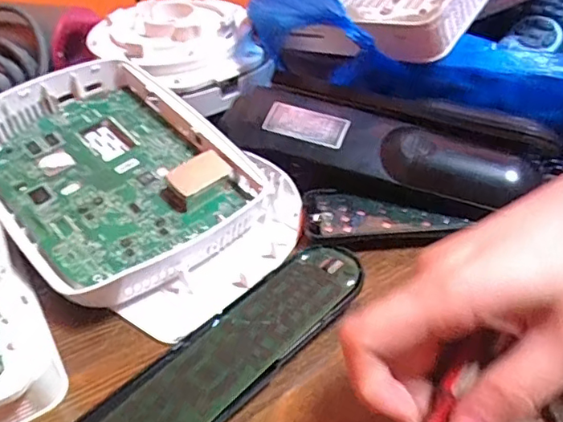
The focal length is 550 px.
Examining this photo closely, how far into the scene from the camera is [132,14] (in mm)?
473

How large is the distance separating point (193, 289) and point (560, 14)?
1.227ft

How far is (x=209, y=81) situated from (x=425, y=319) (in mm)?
291

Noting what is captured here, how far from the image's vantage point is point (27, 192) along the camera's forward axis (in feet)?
1.133

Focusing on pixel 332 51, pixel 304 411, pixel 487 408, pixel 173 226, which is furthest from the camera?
pixel 332 51

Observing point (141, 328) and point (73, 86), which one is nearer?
point (141, 328)

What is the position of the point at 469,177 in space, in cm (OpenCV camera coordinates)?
(11.5, -2.0, 34.0)

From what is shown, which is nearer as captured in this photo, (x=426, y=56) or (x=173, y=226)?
(x=173, y=226)

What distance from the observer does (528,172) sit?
0.334 metres

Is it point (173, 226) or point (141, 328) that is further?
point (173, 226)

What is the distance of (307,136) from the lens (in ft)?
1.188

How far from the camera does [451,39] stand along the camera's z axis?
37.8 cm

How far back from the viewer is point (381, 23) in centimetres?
37.7

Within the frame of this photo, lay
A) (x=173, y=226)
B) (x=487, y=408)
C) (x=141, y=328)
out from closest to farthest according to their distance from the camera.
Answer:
(x=487, y=408)
(x=141, y=328)
(x=173, y=226)

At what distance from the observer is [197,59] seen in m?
0.423

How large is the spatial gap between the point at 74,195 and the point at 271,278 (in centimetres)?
13.7

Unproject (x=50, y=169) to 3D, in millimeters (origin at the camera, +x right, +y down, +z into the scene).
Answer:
(-148, -27, 356)

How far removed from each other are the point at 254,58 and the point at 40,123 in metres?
0.168

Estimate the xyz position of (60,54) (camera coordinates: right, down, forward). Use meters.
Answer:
(-0.180, -0.127, 0.451)

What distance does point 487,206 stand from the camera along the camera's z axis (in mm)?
332

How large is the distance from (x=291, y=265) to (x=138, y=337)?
0.092 metres

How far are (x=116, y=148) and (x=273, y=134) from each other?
4.41 inches

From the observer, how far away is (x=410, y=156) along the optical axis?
34.7cm
